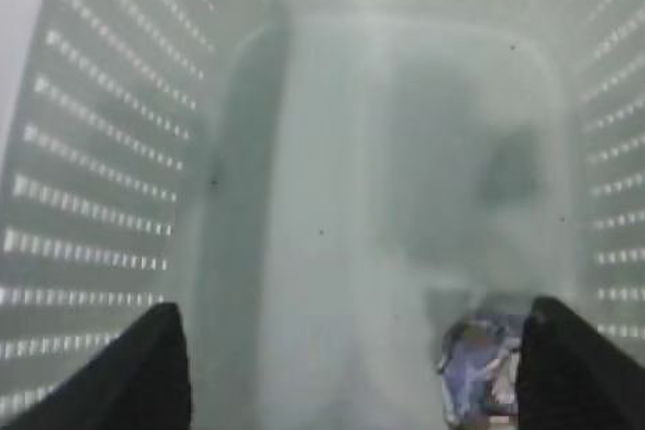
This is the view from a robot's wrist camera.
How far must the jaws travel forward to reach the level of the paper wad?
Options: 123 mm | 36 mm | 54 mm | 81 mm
54 mm
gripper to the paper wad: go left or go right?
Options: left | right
right
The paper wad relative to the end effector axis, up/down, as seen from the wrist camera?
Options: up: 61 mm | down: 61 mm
down: 61 mm
